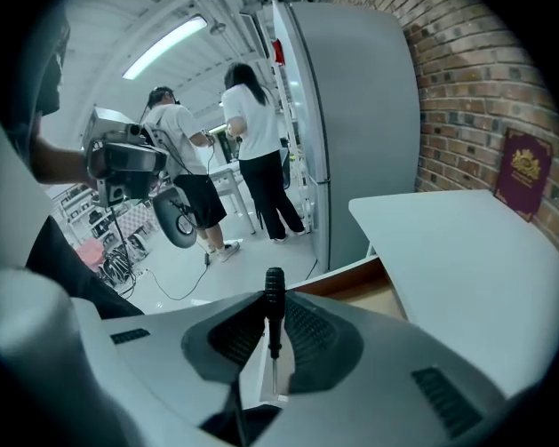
nearest pick (the spot at [248, 157], the drawer at pixel [377, 293])	The drawer at pixel [377, 293].
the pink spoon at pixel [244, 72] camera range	Not visible.
tall grey fridge (x, y)	[366, 111]
the black-handled screwdriver distance from viewpoint	107 millimeters.
